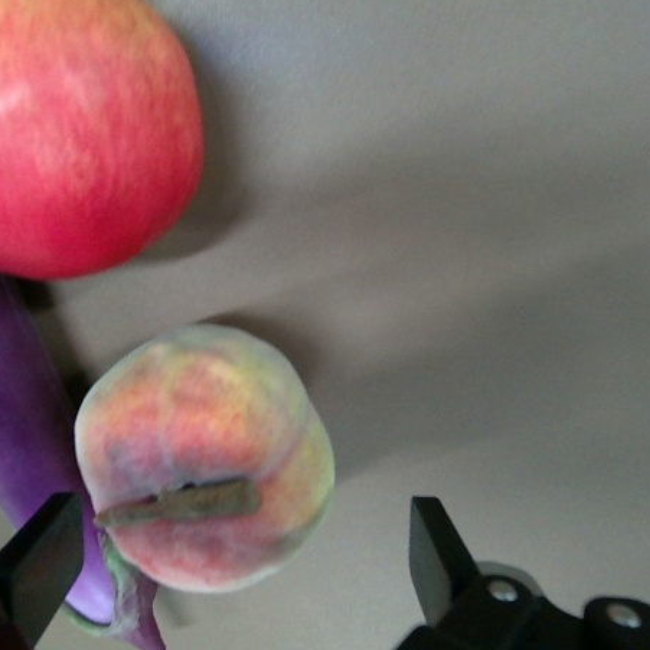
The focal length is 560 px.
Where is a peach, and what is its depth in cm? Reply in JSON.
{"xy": [205, 408], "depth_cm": 14.2}
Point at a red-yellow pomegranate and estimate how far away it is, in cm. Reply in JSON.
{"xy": [39, 108], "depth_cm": 11.2}
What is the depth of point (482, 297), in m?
0.191
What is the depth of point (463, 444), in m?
0.208
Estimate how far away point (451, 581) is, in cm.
11.3
